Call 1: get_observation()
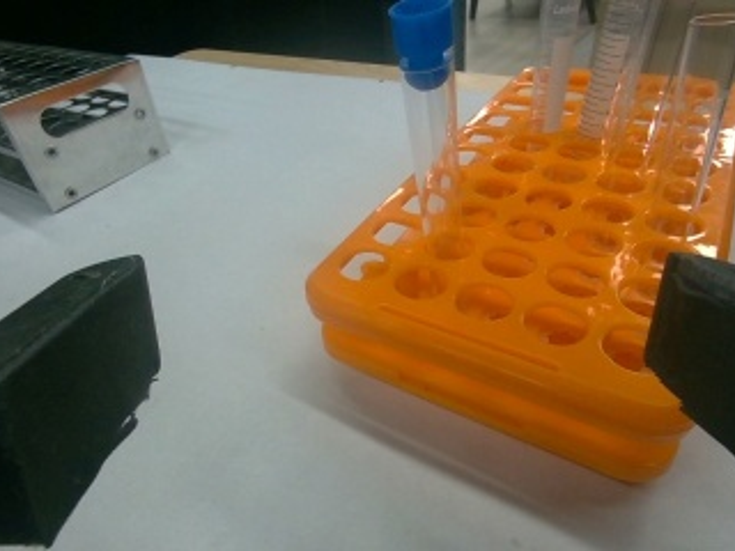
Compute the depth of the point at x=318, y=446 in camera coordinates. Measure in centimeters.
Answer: 17.9
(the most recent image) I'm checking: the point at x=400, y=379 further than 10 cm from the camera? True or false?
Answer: true
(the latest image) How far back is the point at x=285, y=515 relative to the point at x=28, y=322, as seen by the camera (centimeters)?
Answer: 9.7
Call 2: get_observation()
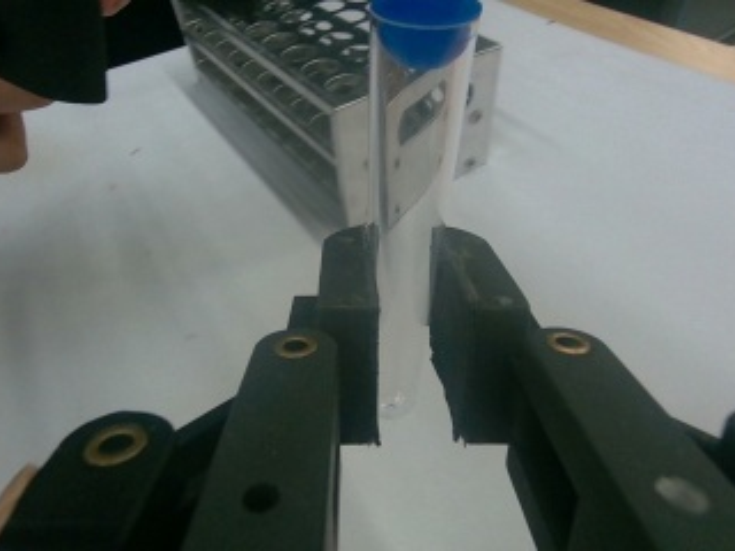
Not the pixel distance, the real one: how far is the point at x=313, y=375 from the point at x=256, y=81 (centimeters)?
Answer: 27.7
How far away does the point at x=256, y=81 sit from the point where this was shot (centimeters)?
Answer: 30.3
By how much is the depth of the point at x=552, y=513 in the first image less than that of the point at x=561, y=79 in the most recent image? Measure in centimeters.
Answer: 21.9
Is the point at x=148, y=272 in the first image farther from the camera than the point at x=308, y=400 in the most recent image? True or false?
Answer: true
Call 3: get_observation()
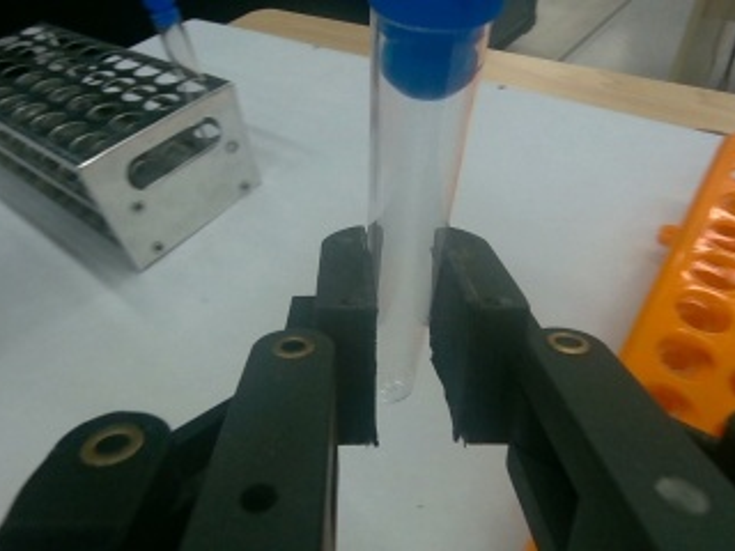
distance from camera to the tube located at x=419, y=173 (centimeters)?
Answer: 6.3
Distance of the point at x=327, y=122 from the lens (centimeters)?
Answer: 39.1
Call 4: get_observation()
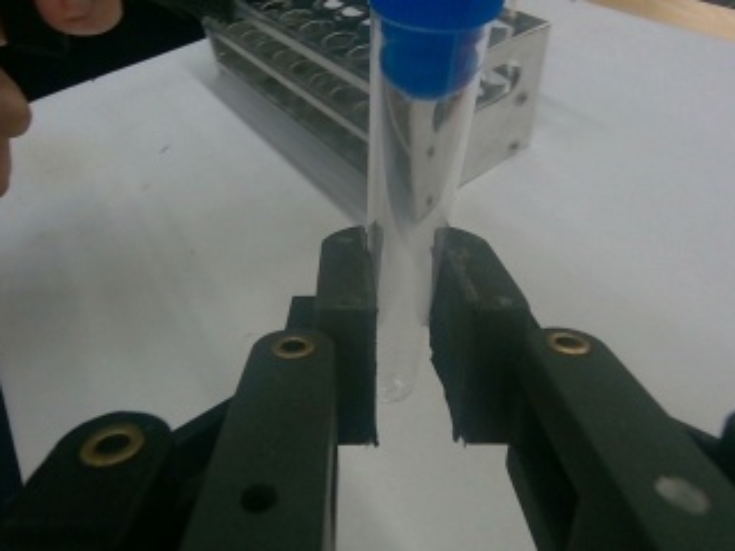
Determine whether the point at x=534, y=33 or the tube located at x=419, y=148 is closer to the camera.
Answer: tube located at x=419, y=148
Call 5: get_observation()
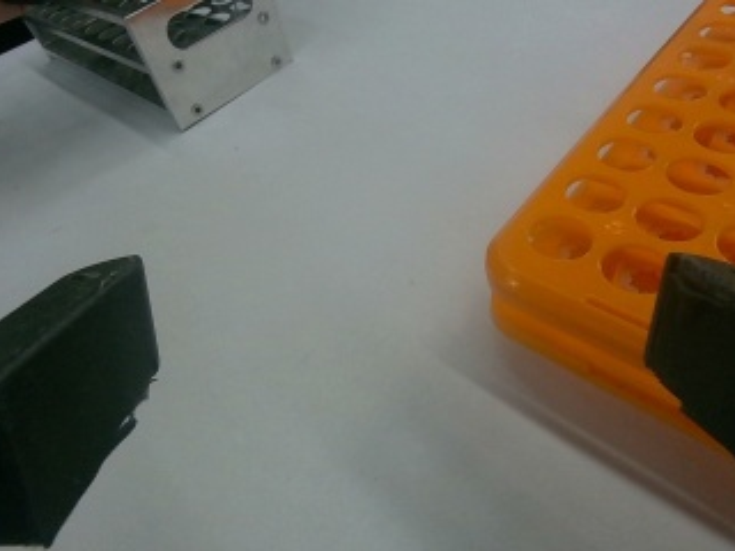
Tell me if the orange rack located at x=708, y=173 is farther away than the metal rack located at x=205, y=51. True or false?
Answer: false
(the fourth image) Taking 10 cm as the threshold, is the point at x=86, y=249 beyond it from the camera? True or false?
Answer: true
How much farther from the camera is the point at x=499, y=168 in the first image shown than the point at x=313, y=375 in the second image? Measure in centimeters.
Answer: 16.3
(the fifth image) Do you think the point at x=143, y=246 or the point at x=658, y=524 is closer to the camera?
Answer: point at x=658, y=524
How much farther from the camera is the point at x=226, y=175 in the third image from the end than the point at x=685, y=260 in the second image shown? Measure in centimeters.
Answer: 7.1
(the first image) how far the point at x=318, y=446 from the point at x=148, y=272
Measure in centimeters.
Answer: 15.4
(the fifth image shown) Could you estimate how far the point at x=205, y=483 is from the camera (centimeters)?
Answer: 17.2
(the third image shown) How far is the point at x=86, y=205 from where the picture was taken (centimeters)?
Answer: 28.3
